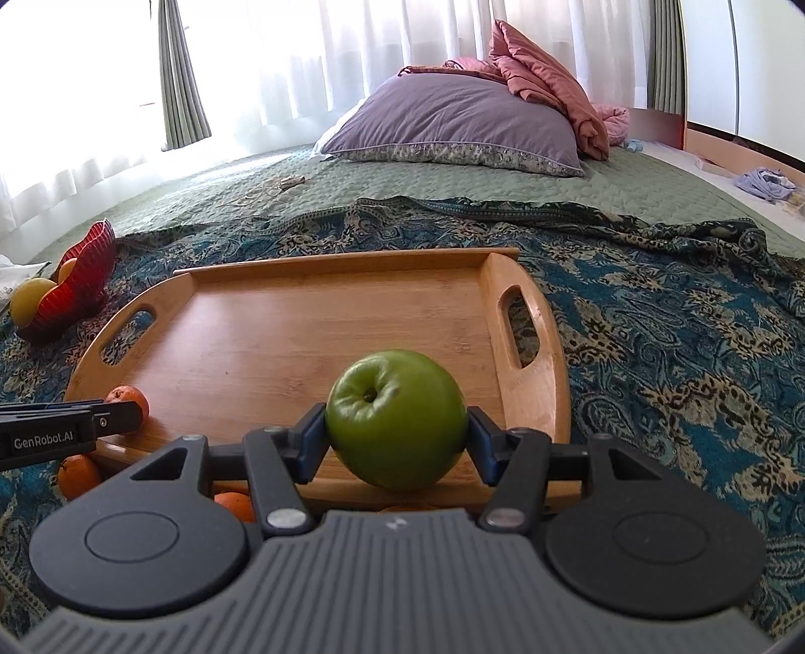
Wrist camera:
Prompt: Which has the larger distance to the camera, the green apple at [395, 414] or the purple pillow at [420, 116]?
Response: The purple pillow, by depth.

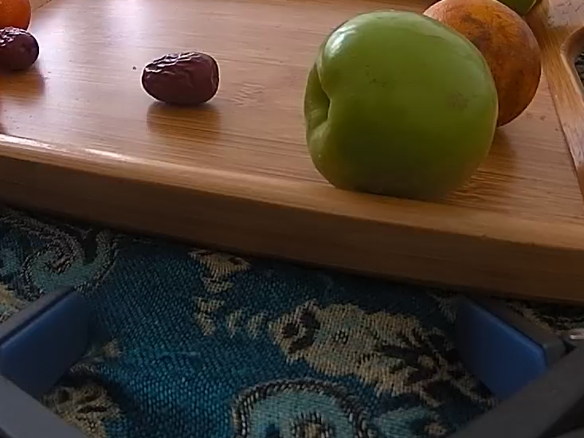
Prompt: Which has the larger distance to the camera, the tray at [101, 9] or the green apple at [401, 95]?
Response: The tray, by depth.

